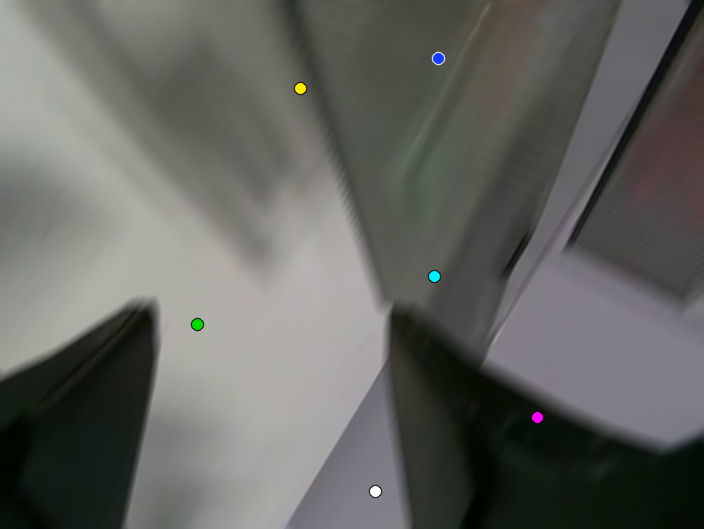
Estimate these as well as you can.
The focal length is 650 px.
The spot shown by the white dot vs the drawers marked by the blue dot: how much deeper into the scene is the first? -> About 65.7 cm.
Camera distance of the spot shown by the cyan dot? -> About 18.7 cm.
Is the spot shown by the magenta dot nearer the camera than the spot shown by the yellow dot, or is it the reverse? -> The spot shown by the magenta dot.
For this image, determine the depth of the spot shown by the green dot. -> About 27.0 cm.
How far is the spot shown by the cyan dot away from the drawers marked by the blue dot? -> About 9.8 cm.
